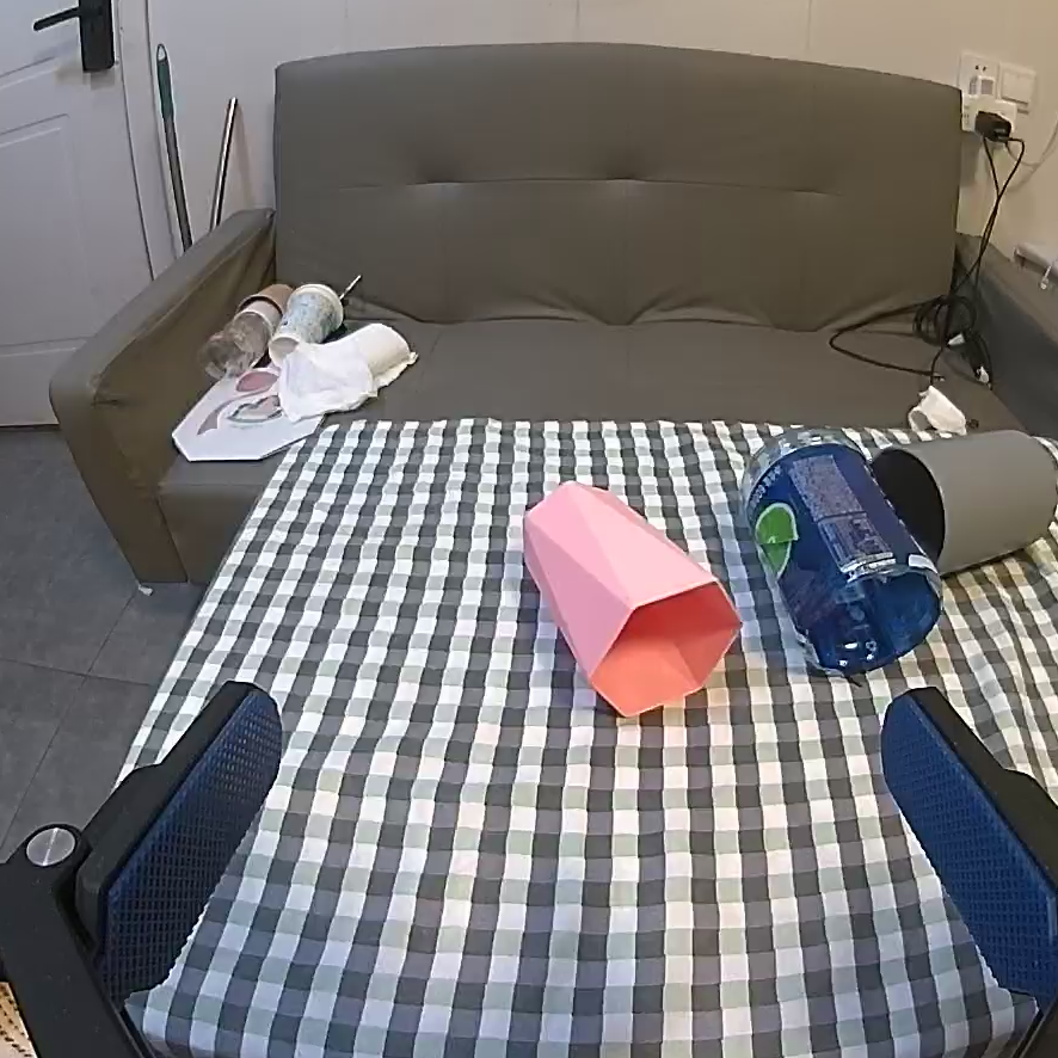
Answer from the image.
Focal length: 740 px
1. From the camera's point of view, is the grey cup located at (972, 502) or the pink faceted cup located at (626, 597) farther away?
The grey cup.
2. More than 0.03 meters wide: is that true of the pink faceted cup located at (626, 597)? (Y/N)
Y.
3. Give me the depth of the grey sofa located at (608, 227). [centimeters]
~110.7 centimeters.
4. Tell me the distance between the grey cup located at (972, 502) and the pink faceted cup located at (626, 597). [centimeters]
~19.0 centimeters.
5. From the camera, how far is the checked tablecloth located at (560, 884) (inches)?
~8.9 inches.
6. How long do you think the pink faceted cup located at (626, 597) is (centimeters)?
~10.9 centimeters.
